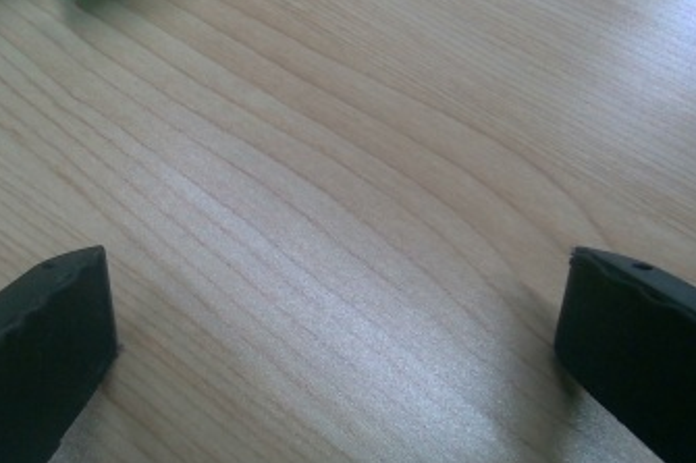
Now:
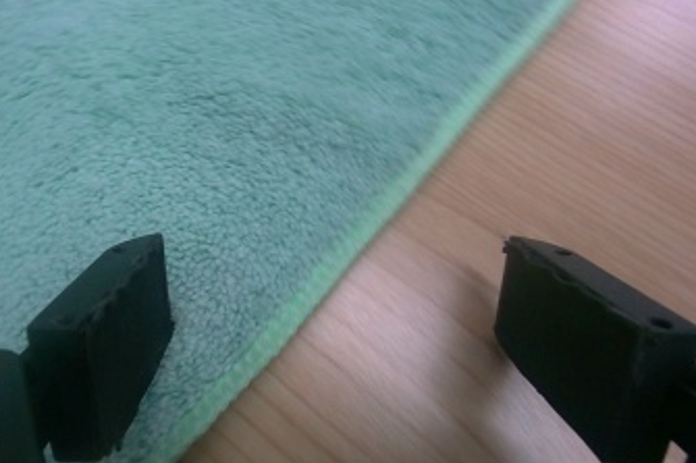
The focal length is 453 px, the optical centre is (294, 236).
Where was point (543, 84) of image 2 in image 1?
[514, 15]
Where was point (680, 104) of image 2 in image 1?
[643, 34]
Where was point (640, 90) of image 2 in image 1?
[606, 22]
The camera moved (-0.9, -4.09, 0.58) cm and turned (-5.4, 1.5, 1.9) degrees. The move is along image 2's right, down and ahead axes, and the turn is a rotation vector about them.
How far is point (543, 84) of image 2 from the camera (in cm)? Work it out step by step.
Same point in image 1: (514, 15)
Lens distortion: small
Without the rotation = (514, 15) rotated by (5.4, -1.5, -1.9) degrees = (502, -45)
Disparity in y = -45 - 84 = -129 px
Pixels from centre = -45 - 236 = -281 px
Depth = (focal length * move down - pixels from centre * move ahead) / disparity = (453 * (-4.09) - (-281) * 0.58) / (-129) = (-1852.77 - (-162.98)) / (-129) = -1689.79 / (-129) = 13.1 cm
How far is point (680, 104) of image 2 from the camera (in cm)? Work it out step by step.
Same point in image 1: (643, 34)
Lens distortion: small
Without the rotation = (643, 34) rotated by (5.4, -1.5, -1.9) degrees = (633, -27)
Disparity in y = -27 - 104 = -131 px
Pixels from centre = -27 - 236 = -263 px
Depth = (focal length * move down - pixels from centre * move ahead) / disparity = (453 * (-4.09) - (-263) * 0.58) / (-131) = (-1852.77 - (-152.54)) / (-131) = -1700.23 / (-131) = 13.0 cm
